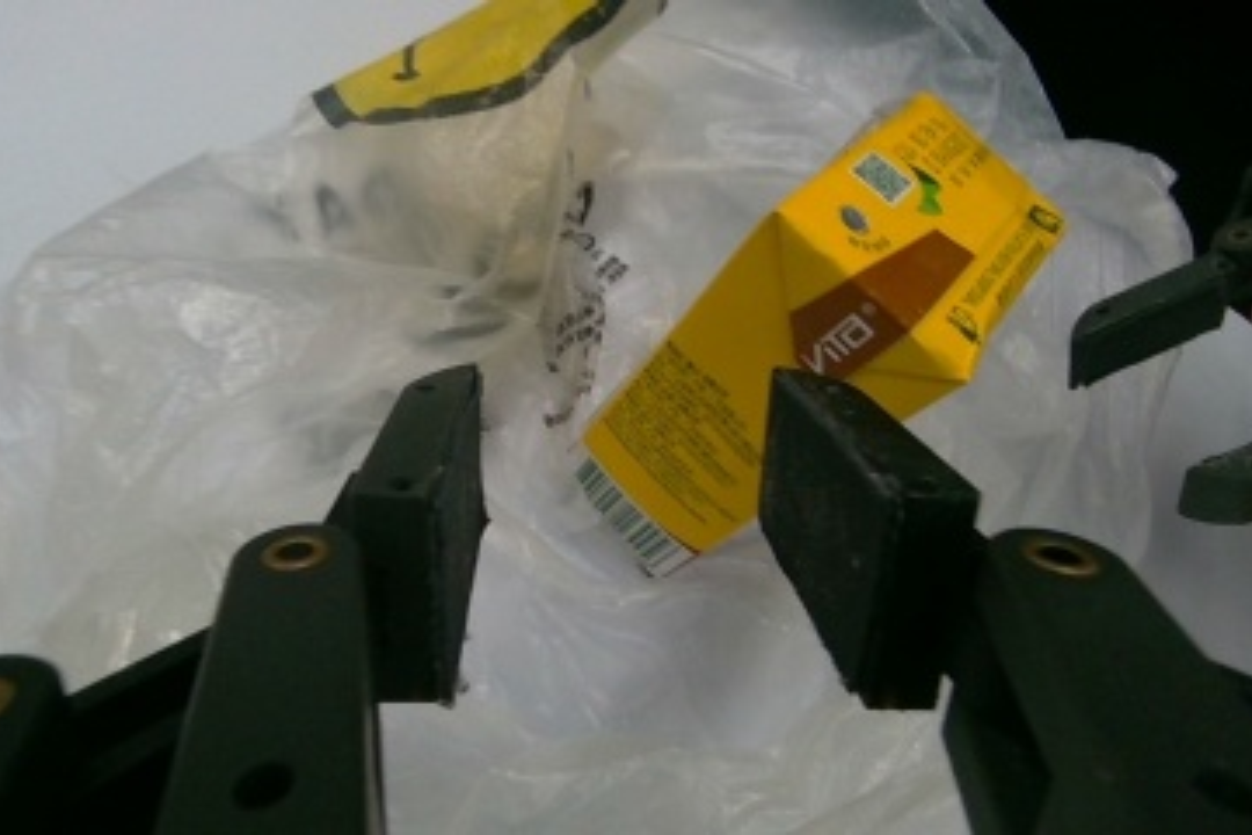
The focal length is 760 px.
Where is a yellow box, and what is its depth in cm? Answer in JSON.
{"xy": [864, 290], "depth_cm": 11.6}
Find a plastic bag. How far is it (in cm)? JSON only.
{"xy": [363, 252], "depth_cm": 21.1}
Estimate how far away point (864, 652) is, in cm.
8.0
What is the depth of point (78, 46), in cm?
22.8
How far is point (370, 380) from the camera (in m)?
0.198
